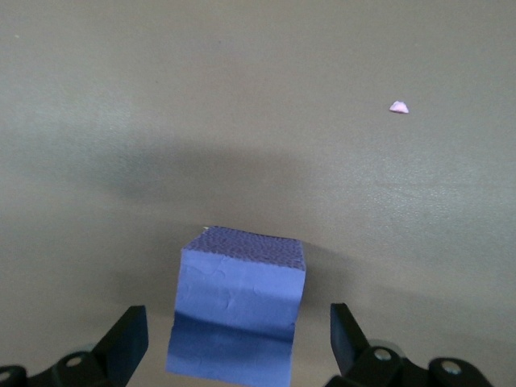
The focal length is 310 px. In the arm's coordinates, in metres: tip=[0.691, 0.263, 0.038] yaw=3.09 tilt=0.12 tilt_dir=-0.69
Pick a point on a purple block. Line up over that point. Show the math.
Purple block: at (240, 302)
Where the gripper would land: (239, 308)
Error right in the picture ~ 0.004 m
Error up in the picture ~ 0.012 m
Picture right, in the arm's axes = (cos(yaw), sin(yaw)) = (cos(3.09), sin(3.09)) = (-0.999, 0.052)
Picture up, in the arm's axes = (-sin(yaw), cos(yaw)) = (-0.052, -0.999)
Move = error right * picture right + error up * picture up = 0.004 * (-0.999, 0.052) + 0.012 * (-0.052, -0.999) = (-0.005, -0.012) m
Target = tip + move = (0.691, 0.263) + (-0.005, -0.012) = (0.686, 0.251) m
Length of the move = sqrt((-0.005)**2 + (-0.012)**2) = 0.013 m
Lined up before the move (within 0.02 m)? 0.013 < 0.02, so yes
